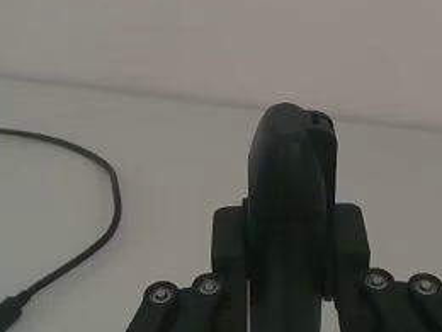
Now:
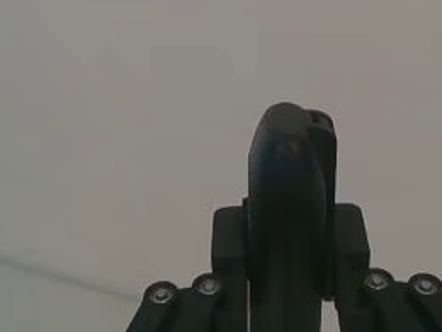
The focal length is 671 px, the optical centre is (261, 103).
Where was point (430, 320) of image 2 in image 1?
on the gripper
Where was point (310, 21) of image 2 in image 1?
out of view
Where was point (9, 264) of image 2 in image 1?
out of view
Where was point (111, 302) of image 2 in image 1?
[70, 89]
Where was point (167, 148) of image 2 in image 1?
out of view
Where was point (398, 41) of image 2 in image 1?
out of view
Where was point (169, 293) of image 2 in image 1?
on the gripper
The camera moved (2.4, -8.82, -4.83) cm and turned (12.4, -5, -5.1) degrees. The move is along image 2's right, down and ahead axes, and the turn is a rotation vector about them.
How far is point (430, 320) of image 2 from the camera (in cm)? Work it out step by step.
Match in image 1: it moves with the camera, so can't triangulate
Estimated depth: about 14.1 cm
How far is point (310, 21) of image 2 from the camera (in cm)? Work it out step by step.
Match in image 1: out of view, so can't triangulate
Estimated depth: about 54.6 cm
